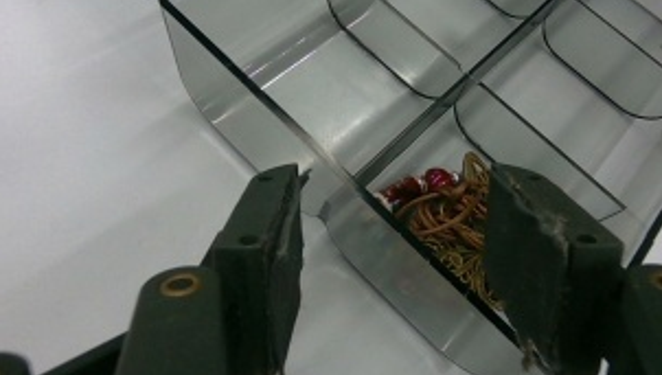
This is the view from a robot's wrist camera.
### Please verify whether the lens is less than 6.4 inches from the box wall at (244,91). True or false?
true

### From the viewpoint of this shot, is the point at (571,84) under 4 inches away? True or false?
false

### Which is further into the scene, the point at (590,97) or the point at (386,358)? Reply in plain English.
Between the point at (590,97) and the point at (386,358), the object deeper in the scene is the point at (590,97).

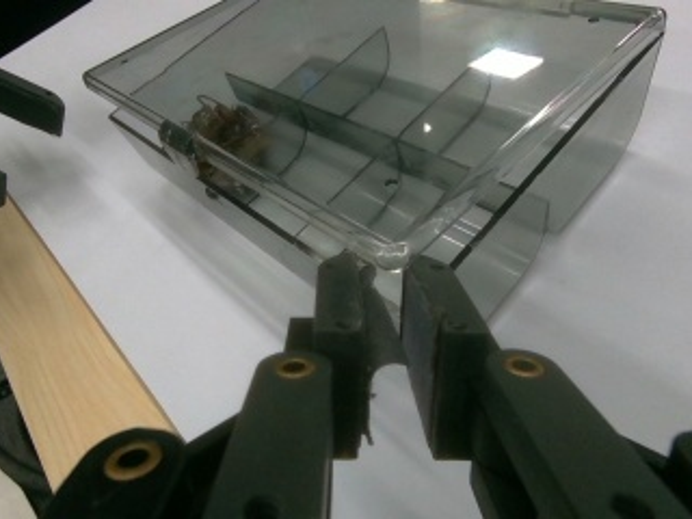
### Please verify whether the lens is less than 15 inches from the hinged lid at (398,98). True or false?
true

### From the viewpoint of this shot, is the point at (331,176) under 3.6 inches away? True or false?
false

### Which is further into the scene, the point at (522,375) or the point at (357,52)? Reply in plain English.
Between the point at (522,375) and the point at (357,52), the object deeper in the scene is the point at (357,52).

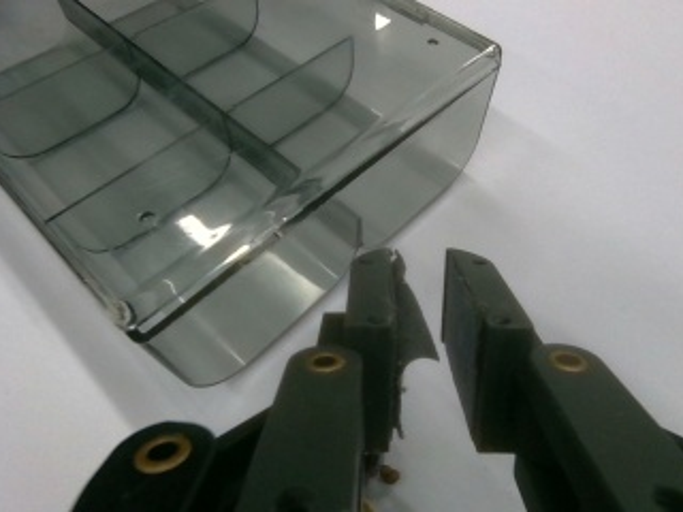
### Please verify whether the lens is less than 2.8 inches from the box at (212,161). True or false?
false

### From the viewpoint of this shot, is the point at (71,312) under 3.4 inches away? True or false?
false

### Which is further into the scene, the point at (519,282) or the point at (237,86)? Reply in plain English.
Between the point at (519,282) and the point at (237,86), the object deeper in the scene is the point at (237,86).

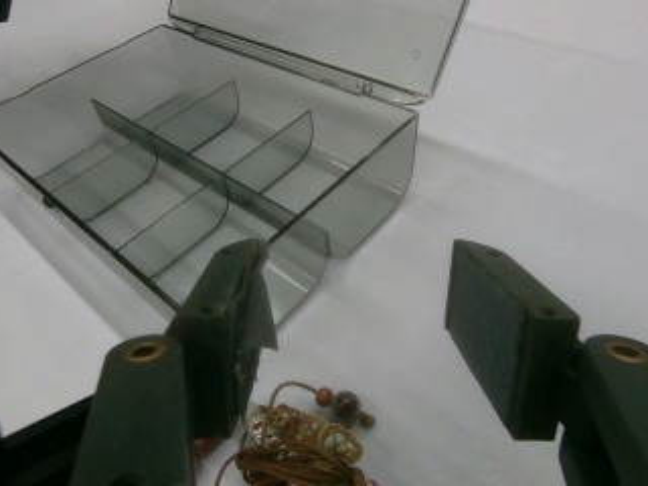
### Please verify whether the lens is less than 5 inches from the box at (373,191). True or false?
false

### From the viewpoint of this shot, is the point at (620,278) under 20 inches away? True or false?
true

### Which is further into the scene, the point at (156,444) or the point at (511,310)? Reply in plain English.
Between the point at (156,444) and the point at (511,310), the object deeper in the scene is the point at (511,310).

